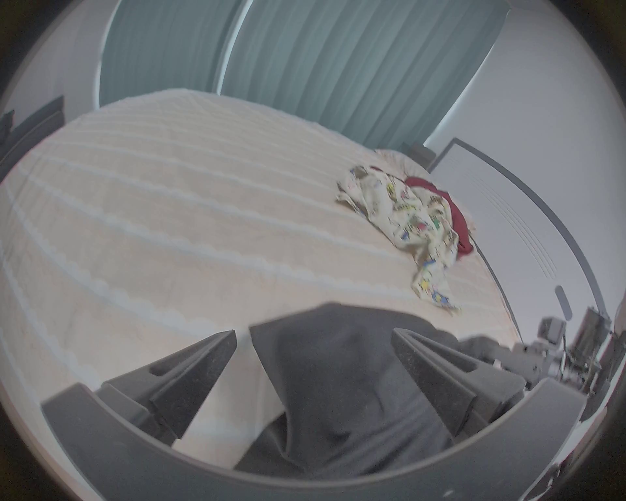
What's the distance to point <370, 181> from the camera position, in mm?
334 mm from the camera.
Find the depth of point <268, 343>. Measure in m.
That's 0.120 m.
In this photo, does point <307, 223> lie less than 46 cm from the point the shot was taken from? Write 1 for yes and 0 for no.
1
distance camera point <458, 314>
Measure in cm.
Looks like 27.8 cm.
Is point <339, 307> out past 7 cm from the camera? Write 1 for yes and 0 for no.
1
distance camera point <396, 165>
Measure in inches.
I'd say 35.4 in.
